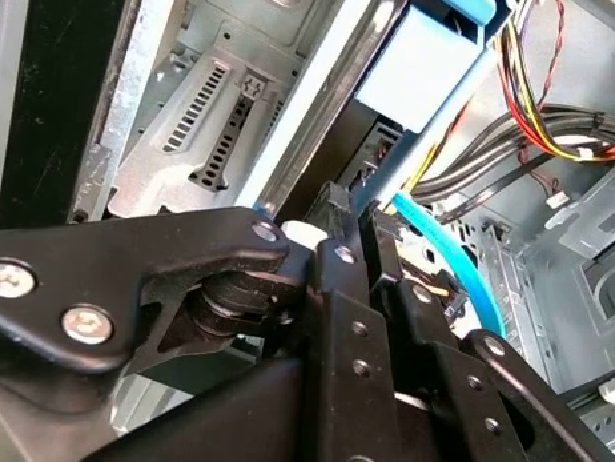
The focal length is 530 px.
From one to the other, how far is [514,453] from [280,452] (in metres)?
0.039

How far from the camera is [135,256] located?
86 millimetres

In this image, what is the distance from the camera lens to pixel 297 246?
0.405 feet

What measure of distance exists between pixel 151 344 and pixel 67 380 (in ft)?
0.111

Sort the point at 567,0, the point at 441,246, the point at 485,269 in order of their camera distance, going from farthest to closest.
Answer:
the point at 485,269 → the point at 567,0 → the point at 441,246

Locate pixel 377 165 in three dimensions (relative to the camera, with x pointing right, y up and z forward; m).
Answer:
(0.021, 0.019, 0.157)

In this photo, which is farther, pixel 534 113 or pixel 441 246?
pixel 534 113

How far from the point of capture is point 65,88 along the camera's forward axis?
0.422 ft

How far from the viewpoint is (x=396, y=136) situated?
15.0cm

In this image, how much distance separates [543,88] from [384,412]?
260 millimetres

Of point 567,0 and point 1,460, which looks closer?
point 1,460

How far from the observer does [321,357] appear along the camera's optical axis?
0.270 ft

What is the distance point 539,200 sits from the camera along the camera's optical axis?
0.329m

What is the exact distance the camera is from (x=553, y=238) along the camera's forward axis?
32.4 centimetres

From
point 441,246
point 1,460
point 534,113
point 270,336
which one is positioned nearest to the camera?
point 1,460

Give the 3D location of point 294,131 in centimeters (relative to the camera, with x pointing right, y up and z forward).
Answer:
(-0.4, 2.8, 15.2)

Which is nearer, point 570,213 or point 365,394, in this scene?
point 365,394

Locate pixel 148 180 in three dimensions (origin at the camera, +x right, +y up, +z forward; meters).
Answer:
(-0.057, 0.018, 0.192)

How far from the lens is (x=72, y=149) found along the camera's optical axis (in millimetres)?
139

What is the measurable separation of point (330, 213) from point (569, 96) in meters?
0.213

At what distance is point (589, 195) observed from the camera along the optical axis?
0.258 m

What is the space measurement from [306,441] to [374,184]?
0.105 m

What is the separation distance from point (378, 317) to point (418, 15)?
0.239 feet
